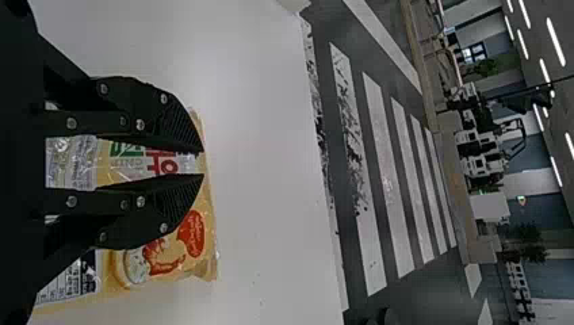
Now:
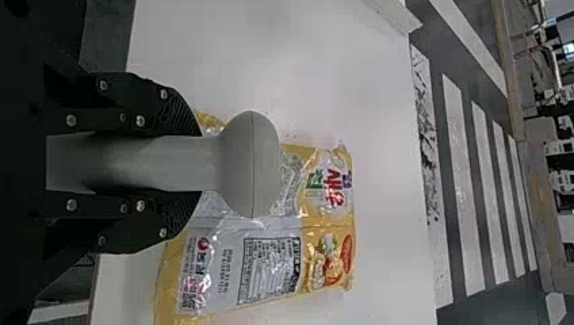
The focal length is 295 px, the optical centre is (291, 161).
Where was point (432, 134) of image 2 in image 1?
[356, 128]
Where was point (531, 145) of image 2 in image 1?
[444, 136]
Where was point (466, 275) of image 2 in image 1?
[397, 258]
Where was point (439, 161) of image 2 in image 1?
[365, 154]
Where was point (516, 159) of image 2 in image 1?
[433, 149]
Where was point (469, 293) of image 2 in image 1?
[400, 275]
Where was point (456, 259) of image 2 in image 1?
[387, 244]
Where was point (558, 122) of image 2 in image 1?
[463, 115]
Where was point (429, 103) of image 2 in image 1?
[352, 100]
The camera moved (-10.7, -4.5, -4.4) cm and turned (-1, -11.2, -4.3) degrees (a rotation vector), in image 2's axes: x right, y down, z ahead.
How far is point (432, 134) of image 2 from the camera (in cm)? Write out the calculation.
Same point in image 1: (356, 128)
Lens distortion: small
Without the rotation = (356, 128) rotated by (1, 11.2, 4.3) degrees = (423, 128)
Shift in x = 423 - 432 = -9 px, too small to triangulate
Estimated depth ≈ 270.2 cm
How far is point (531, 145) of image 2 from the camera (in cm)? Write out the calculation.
Same point in image 1: (444, 136)
Lens distortion: small
Without the rotation = (444, 136) rotated by (1, 11.2, 4.3) degrees = (529, 143)
Shift in x = 529 - 531 = -2 px, too small to triangulate
Estimated depth ≈ 581.0 cm
